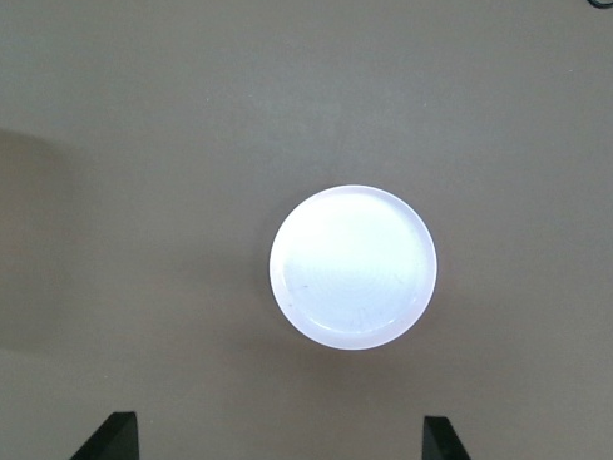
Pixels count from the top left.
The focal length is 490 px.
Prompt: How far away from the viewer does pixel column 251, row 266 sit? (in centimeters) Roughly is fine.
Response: 56 centimeters or so.

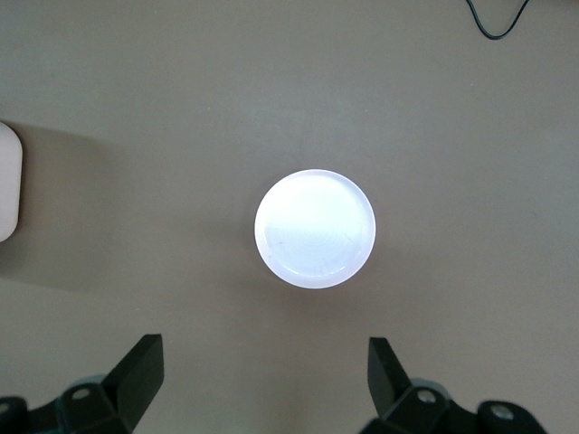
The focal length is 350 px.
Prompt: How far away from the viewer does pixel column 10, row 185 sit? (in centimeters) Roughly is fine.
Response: 53 centimeters or so.

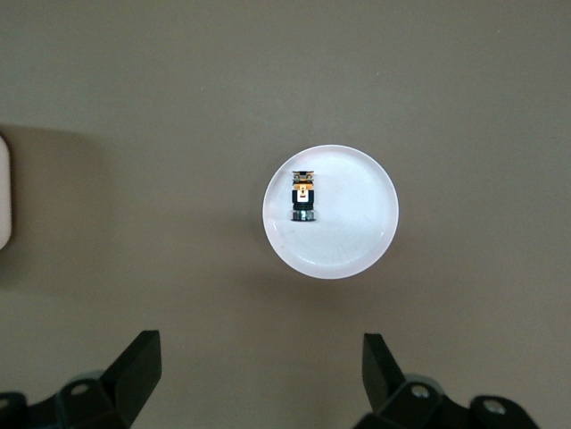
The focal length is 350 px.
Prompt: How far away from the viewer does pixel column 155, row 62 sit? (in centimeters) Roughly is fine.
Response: 47 centimeters or so.

